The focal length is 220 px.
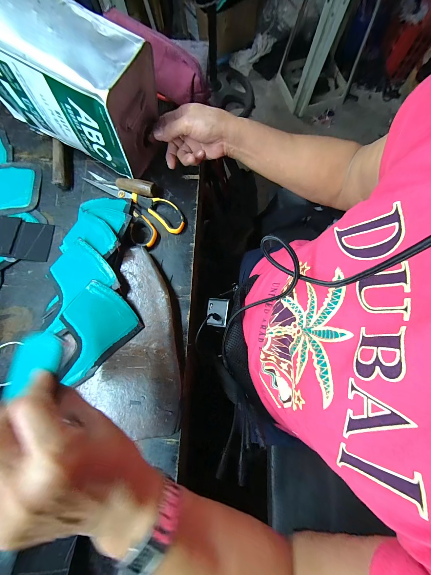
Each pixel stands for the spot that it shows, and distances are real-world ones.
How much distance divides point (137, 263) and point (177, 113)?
0.241m

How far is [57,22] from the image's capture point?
24.7 cm

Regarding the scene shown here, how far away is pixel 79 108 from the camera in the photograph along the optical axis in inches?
10.94

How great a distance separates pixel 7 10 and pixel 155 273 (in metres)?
0.328

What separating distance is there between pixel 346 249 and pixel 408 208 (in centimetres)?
5.0

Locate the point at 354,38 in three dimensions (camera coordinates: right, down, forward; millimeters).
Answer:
(725, -1299, 1145)

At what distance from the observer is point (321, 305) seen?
0.701 feet

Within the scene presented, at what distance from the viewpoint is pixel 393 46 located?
1119 mm

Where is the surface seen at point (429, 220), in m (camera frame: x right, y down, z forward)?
(0.148, -0.046, 0.151)

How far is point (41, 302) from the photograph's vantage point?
1.135 ft

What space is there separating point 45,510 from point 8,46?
0.438 metres

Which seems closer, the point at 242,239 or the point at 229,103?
the point at 242,239

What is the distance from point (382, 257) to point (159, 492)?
26.5 centimetres

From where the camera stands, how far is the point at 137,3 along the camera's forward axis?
1.152m

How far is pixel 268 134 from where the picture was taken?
320 mm

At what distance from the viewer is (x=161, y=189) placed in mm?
387

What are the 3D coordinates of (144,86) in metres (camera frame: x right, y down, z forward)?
(-0.100, -0.282, 0.307)

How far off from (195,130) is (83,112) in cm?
14.5

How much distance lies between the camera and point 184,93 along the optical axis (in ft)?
1.280

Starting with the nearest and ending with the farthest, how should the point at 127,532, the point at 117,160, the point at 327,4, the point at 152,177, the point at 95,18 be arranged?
the point at 127,532
the point at 95,18
the point at 117,160
the point at 152,177
the point at 327,4

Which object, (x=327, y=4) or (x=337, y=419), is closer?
(x=337, y=419)

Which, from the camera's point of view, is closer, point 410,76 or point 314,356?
point 314,356

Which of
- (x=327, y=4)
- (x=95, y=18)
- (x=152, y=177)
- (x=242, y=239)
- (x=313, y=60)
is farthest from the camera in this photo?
(x=313, y=60)
